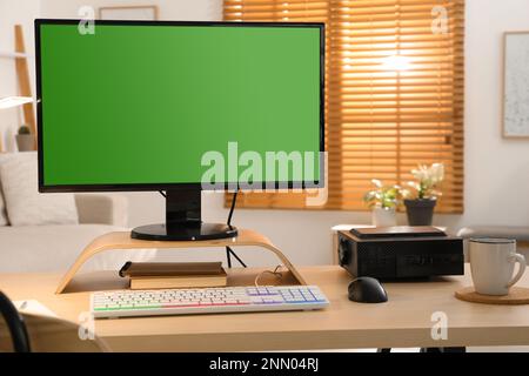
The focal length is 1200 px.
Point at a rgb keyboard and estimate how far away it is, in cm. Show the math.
Position in the image: (206, 300)
Endpoints: (91, 304), (326, 297)
Apparent size = √((326 - 91)² + (304 - 297)²) = 235 px
Actual size ≈ 41.6 cm
Depth = focal length × actual size / apparent size = 1200 × 41.6 / 235 = 212.4 cm
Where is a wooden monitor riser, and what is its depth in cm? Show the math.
Position in the image: (142, 243)
Endpoints: (79, 255), (274, 246)
Apparent size = √((274 - 79)² + (255 - 246)²) = 195 px
Actual size ≈ 37.7 cm
Depth = focal length × actual size / apparent size = 1200 × 37.7 / 195 = 232.0 cm
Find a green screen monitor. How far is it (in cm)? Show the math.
Position in the image: (179, 112)
Endpoints: (38, 109), (322, 112)
Apparent size = √((322 - 38)² + (112 - 109)²) = 284 px
Actual size ≈ 57.7 cm
Depth = focal length × actual size / apparent size = 1200 × 57.7 / 284 = 243.8 cm
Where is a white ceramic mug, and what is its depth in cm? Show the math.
Position in the image: (494, 264)
Endpoints: (489, 239), (500, 294)
Apparent size = √((500 - 489)² + (294 - 239)²) = 56 px
Actual size ≈ 10.2 cm
Depth = focal length × actual size / apparent size = 1200 × 10.2 / 56 = 218.6 cm
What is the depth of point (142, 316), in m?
2.060
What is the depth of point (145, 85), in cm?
241.2
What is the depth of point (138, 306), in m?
2.077
